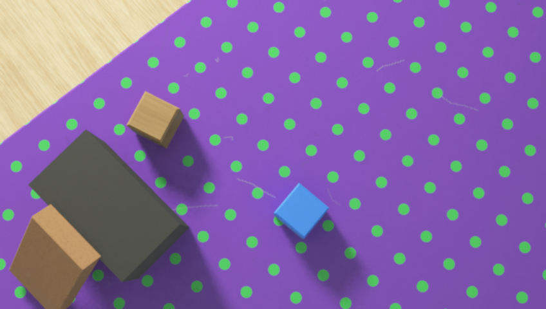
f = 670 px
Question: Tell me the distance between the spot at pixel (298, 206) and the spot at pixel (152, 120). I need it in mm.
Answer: 116

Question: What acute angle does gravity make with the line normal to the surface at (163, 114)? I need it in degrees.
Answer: 0

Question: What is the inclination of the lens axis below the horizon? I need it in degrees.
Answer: 82

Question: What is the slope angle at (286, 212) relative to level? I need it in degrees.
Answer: 0

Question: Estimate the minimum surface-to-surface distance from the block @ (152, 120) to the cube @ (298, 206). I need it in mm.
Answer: 91

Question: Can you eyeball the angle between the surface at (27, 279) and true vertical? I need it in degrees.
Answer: 41

